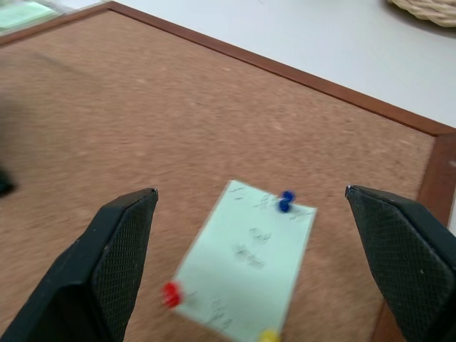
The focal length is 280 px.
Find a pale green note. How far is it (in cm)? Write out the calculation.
Pixel: (238, 271)
Edge pixels: (192, 245), (294, 281)
Apparent span = √((294 - 192)² + (281 - 245)²) = 108 px
Physical span ≈ 5.1 cm
Depth = focal length × physical span / apparent span = 280 × 5.1 / 108 = 13.2 cm
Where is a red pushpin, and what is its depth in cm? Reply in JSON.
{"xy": [172, 291], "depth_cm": 11.2}
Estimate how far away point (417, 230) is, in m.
0.067
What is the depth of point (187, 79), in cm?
23.3
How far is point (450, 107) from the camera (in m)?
0.241
